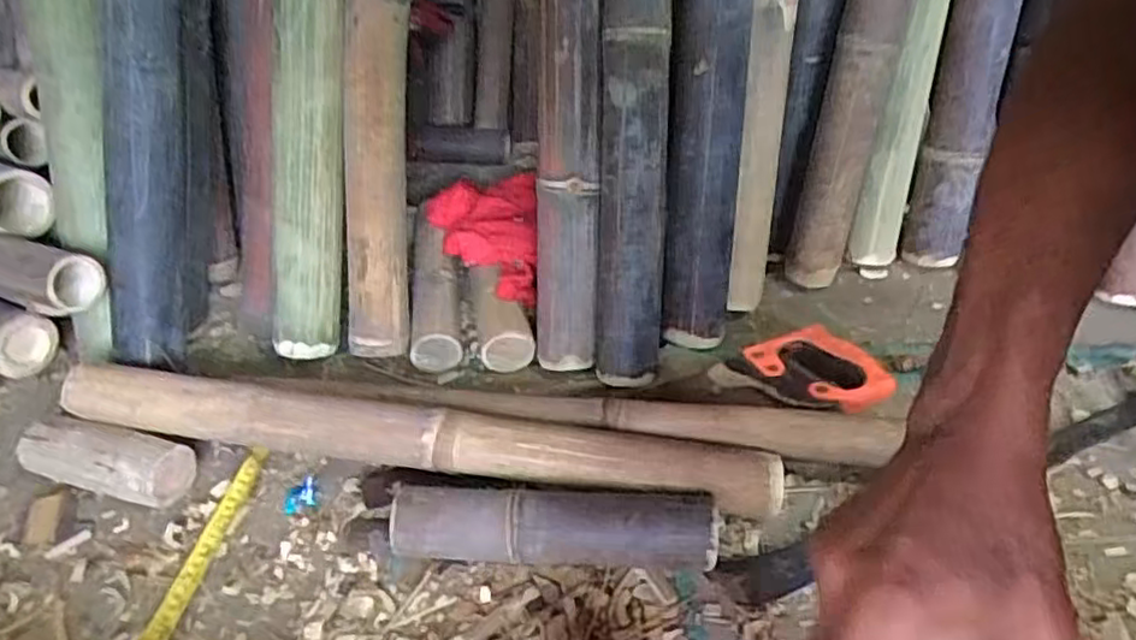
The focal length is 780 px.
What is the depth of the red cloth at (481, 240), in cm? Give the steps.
Opposite edges: (526, 170), (526, 308)
Actual span ≈ 16.1 cm
Apparent span = 308 - 170 = 138 px
Distance from the camera = focal length × actual span / apparent span = 780 × 16.1 / 138 = 91.0 cm
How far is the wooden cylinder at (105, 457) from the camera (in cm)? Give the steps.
Opposite edges: (19, 438), (194, 482)
Actual span ≈ 16.8 cm
Apparent span = √((194 - 19)² + (482 - 438)²) = 180 px
Distance from the camera = focal length × actual span / apparent span = 780 × 16.8 / 180 = 72.8 cm
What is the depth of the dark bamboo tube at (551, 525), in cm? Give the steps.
Opposite edges: (387, 523), (715, 534)
Actual span ≈ 27.1 cm
Apparent span = √((715 - 387)² + (534 - 523)²) = 328 px
Distance from the camera = focal length × actual span / apparent span = 780 × 27.1 / 328 = 64.4 cm
